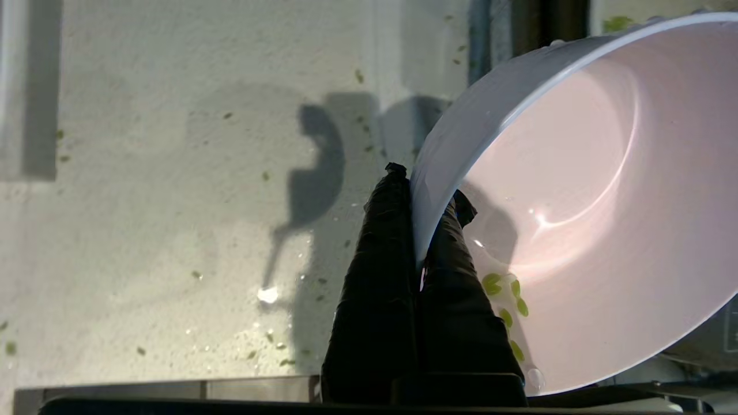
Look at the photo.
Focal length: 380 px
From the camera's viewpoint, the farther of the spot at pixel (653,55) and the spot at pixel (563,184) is the spot at pixel (563,184).
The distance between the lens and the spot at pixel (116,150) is 32.9 cm.
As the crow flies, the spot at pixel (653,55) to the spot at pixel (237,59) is 33.8 cm.
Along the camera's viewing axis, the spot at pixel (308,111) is 36.8 cm out.
